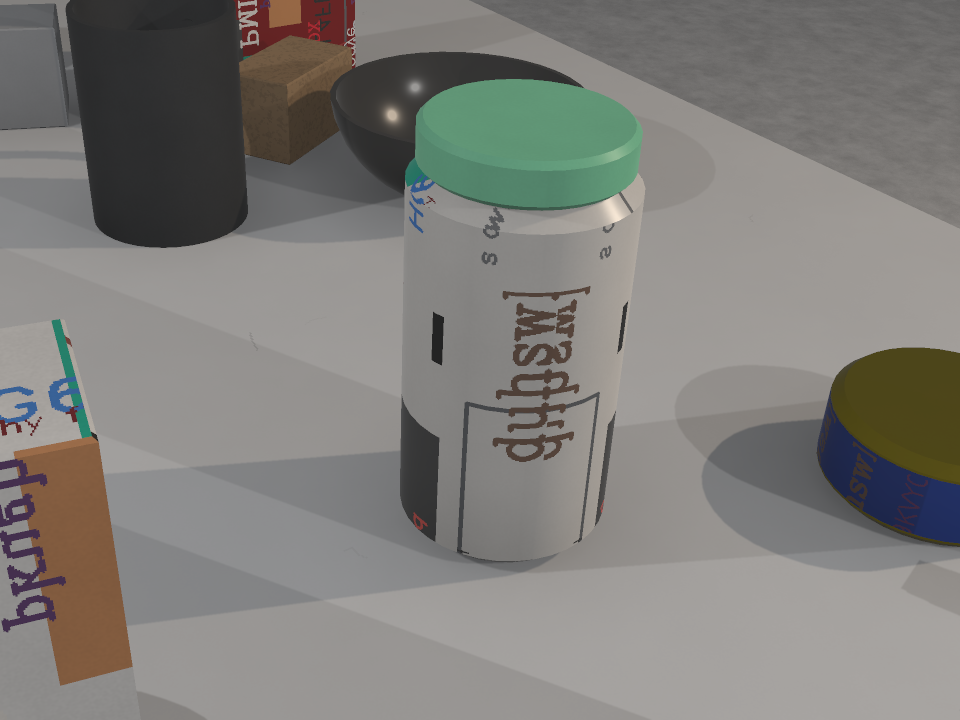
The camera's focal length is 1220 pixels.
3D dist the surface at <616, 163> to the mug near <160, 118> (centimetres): 29
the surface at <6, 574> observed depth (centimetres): 20
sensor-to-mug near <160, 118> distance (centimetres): 55
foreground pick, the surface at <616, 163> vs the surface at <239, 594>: surface at <616, 163>
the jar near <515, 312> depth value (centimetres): 35
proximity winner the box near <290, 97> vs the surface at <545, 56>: box near <290, 97>
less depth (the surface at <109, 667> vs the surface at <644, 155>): surface at <109, 667>
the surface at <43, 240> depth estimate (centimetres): 59
